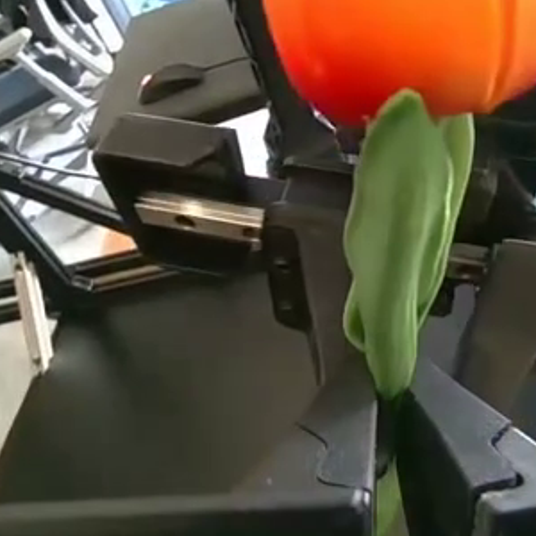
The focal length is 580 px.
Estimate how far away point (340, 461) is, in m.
0.065
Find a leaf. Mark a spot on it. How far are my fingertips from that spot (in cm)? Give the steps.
Where the fingertips would meet: at (398, 378), depth: about 10.9 cm
Leaf: at (399, 243), depth: about 8.8 cm
Forward = object depth - fingertip depth = 8.8 - 10.9 = -2.1 cm
Right of the fingertips: about -0.2 cm
Down from the fingertips: about -2.4 cm
Total distance = sqrt(forward^2 + right^2 + down^2) = sqrt((-2.1)^2 + (-0.2)^2 + (-2.4)^2) = 3.2 cm
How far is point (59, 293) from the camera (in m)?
0.749
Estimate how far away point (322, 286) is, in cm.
14.1
